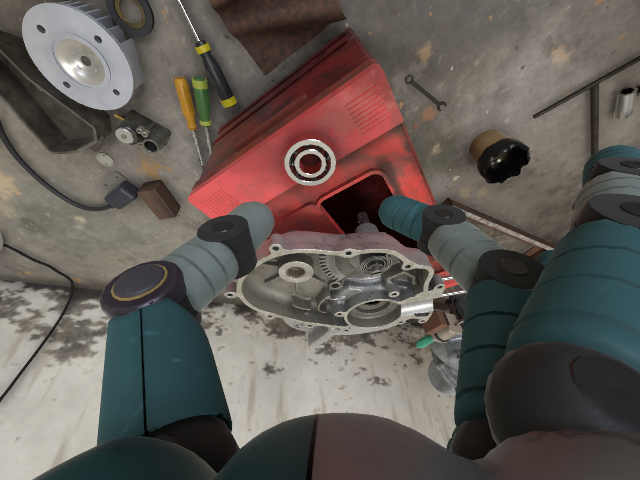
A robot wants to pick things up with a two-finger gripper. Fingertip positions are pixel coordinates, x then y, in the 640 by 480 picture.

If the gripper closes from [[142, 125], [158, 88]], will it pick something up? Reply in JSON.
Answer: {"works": false, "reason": "finger_hits_object"}

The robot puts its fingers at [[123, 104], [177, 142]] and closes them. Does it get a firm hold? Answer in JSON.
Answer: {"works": false, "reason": "slips"}

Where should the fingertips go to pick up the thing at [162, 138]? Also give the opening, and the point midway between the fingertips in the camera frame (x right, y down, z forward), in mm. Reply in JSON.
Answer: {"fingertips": [[116, 113], [168, 151]], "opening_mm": 86, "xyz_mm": [-295, -178, 447]}

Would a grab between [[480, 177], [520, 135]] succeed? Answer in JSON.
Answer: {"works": true}

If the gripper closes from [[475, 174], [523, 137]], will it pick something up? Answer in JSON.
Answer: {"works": true}

